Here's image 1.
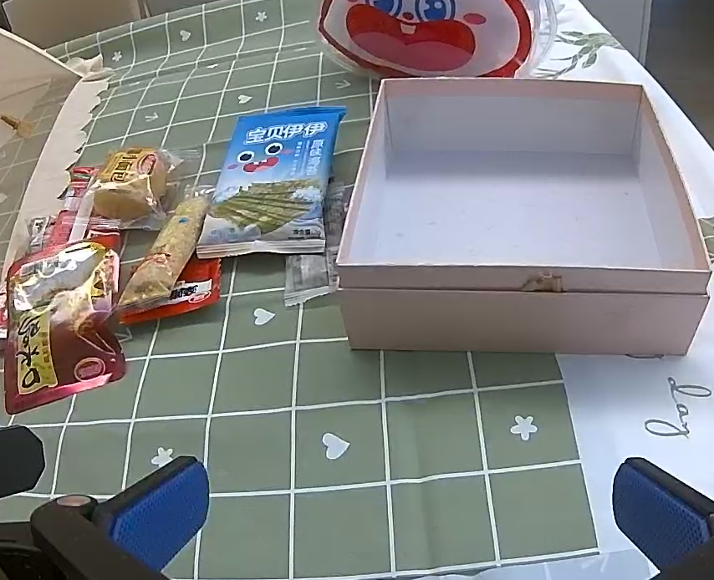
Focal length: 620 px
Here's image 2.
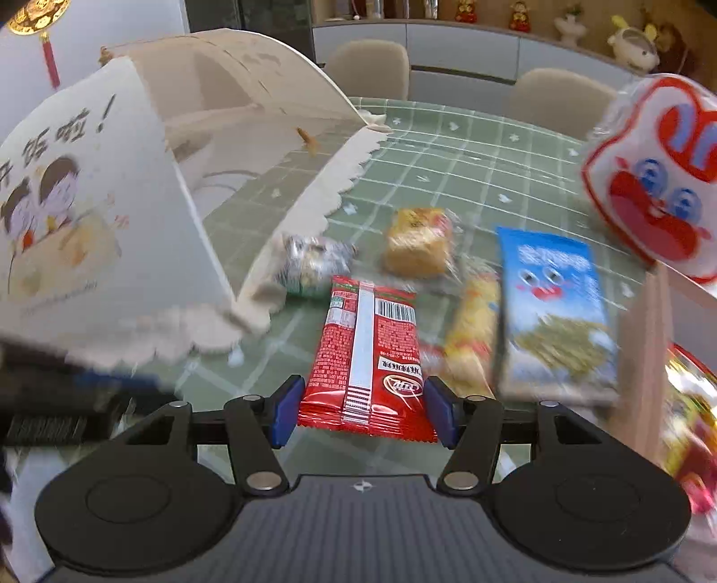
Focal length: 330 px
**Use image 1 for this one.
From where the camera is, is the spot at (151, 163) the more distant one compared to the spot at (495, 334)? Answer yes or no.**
yes

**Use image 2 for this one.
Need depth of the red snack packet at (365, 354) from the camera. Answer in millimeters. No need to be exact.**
~150 mm

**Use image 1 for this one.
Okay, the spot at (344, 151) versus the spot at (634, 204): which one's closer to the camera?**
the spot at (634, 204)

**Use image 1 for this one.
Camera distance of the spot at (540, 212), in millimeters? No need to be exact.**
~427 mm

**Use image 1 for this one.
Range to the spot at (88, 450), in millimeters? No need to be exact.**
~346 mm

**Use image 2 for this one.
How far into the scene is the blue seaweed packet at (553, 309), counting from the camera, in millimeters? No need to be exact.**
~210 mm

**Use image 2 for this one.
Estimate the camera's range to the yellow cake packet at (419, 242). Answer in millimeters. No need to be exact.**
~248 mm

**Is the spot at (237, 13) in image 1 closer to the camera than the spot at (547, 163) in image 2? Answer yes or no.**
no

